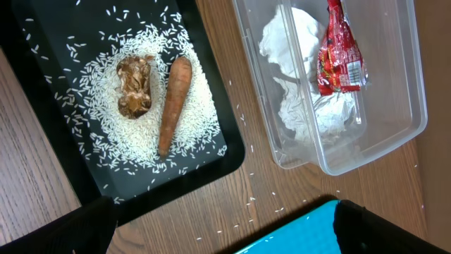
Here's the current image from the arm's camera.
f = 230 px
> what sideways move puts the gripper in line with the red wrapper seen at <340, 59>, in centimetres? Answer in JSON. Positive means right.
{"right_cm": 16.7}
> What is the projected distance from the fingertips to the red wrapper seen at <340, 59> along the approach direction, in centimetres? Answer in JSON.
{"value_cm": 27.1}
